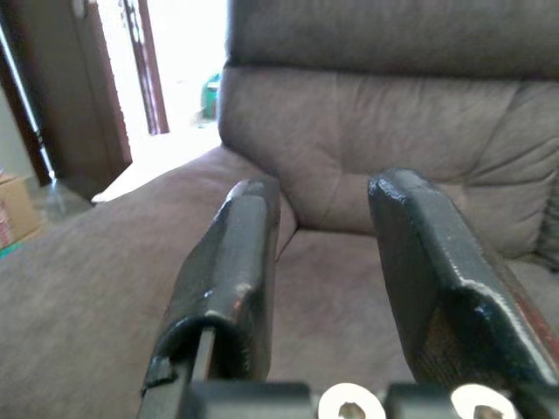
The z-distance from the camera to the sofa backrest at <376, 114> is 66.4 cm.
Straight-line distance, the sofa backrest at <376, 114> to the point at <365, 91>: 5.2 cm.
As for the point at <152, 271> and the point at <365, 91>, the farther away is the point at <365, 91>.
The depth of the point at <314, 275> is 57.3 cm.
